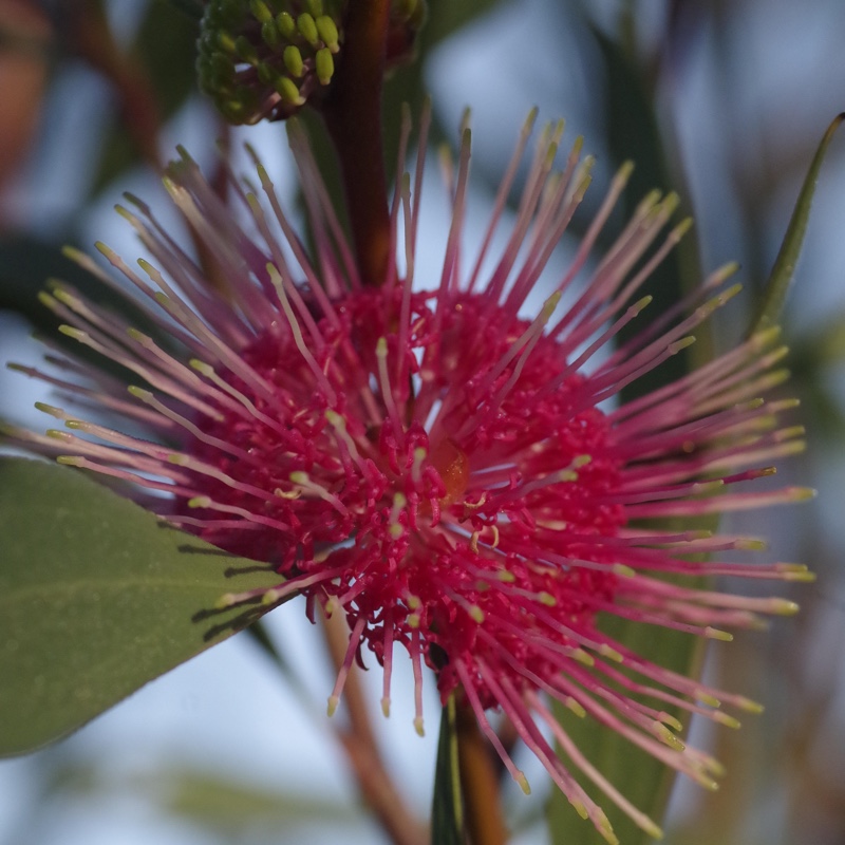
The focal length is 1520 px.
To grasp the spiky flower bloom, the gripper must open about 5.2cm.
